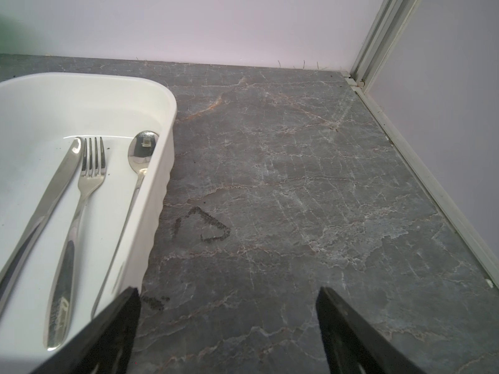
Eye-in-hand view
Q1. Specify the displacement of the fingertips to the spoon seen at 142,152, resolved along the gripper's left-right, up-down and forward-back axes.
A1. Left by 8.2 cm, then up by 1.6 cm, then forward by 13.9 cm

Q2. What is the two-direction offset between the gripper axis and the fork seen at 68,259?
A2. Left by 11.9 cm, then down by 3.4 cm

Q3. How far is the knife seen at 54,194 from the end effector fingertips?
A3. Approx. 18.8 cm

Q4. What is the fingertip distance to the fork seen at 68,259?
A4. Approx. 13.6 cm

